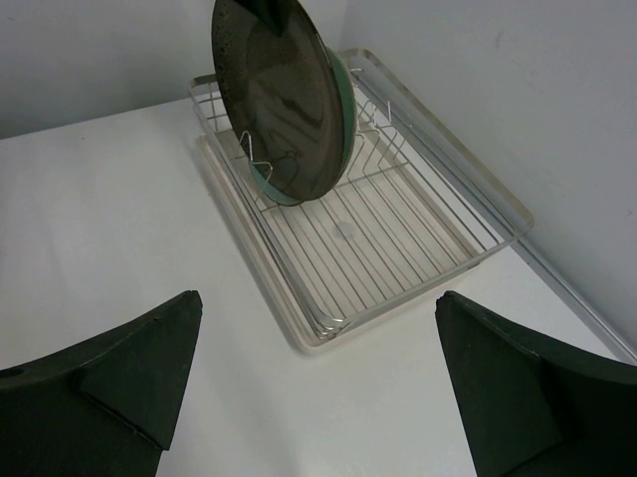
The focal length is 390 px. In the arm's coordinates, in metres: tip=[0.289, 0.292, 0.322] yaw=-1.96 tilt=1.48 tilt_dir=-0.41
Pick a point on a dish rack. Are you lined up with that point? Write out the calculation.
Dish rack: at (398, 249)
Going straight down, the gripper lands at: (274, 444)
Error right in the picture: about 0.165 m
Error up in the picture: about 0.259 m
Picture right, in the arm's axes = (cos(yaw), sin(yaw)) = (cos(-1.96), sin(-1.96)) = (-0.379, -0.925)
Picture up, in the arm's axes = (-sin(yaw), cos(yaw)) = (0.925, -0.379)
Move = error right * picture right + error up * picture up = 0.165 * (-0.379, -0.925) + 0.259 * (0.925, -0.379) = (0.177, -0.251) m
New position = tip + move = (0.289, 0.292) + (0.177, -0.251) = (0.466, 0.041) m
Length of the move = sqrt(0.177^2 + (-0.251)^2) = 0.307 m
Lined up (within 0.02 m)? 0.307 >= 0.02, so no
